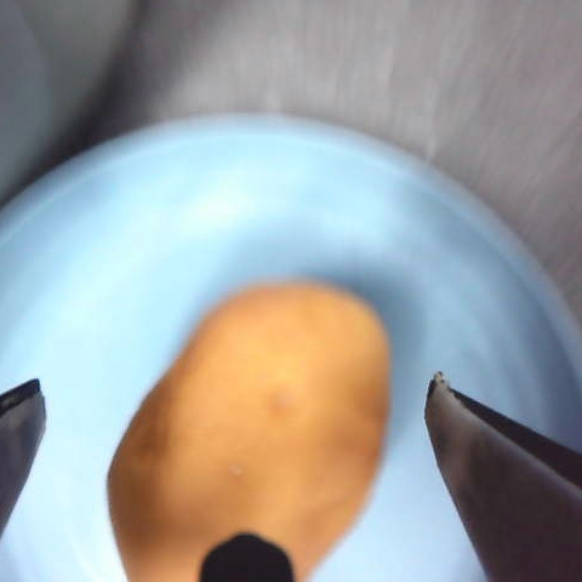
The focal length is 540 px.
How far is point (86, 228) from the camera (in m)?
0.186
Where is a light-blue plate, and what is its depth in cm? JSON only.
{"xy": [86, 284], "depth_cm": 19.1}
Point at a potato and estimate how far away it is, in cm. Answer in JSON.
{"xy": [256, 437], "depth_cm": 12.3}
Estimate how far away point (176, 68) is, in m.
0.215
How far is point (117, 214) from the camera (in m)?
0.187
